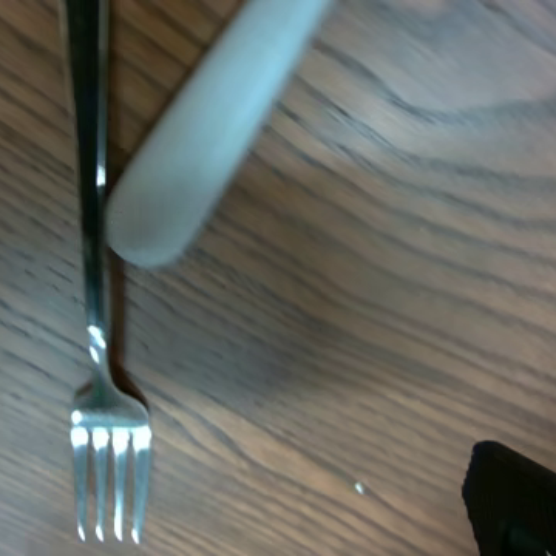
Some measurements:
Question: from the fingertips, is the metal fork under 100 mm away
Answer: Yes

